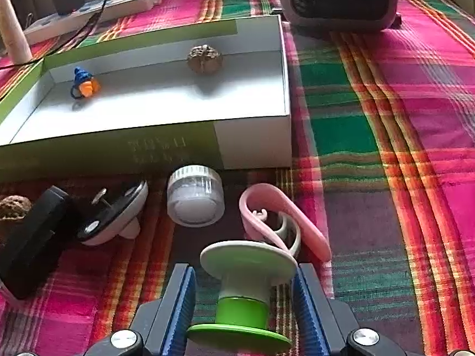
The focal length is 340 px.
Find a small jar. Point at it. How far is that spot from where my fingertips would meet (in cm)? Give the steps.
Where the fingertips would meet: at (242, 281), depth ≈ 12.9 cm
Small jar: at (195, 195), depth ≈ 15.2 cm
Forward = object depth − fingertip depth = 15.2 − 12.9 = 2.3 cm
Right of the fingertips ≈ -2.1 cm
Down from the fingertips ≈ -3.3 cm
Total distance = √(forward² + right² + down²) = √(2.3² + (-2.1)² + (-3.3)²) = 4.5 cm
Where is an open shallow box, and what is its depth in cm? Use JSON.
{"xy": [132, 149], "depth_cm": 18.4}
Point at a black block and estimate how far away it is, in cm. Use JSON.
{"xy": [33, 243], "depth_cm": 14.6}
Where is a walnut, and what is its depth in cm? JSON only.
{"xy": [205, 58], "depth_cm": 25.0}
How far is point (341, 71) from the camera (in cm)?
24.8
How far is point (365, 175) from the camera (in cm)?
17.4
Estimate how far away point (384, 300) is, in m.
0.128
